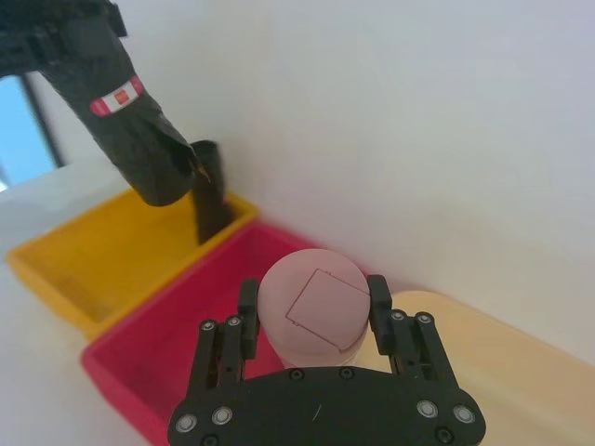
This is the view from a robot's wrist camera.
So how far away from us is the spot at pixel (491, 405) in this picture?
1. 58.1 cm 2. 35.3 cm 3. 21.5 cm
2
the depth at the spot at pixel (6, 119)?
1. 210.0 cm 2. 461.2 cm 3. 43.5 cm 4. 95.6 cm
4
Depth to the spot at pixel (470, 293), please.
1. 104.9 cm 2. 179.3 cm 3. 35.9 cm 4. 61.4 cm
3
depth check: the spot at pixel (363, 37) vs the spot at pixel (395, 232), which is farther
1. the spot at pixel (395, 232) 2. the spot at pixel (363, 37)
1
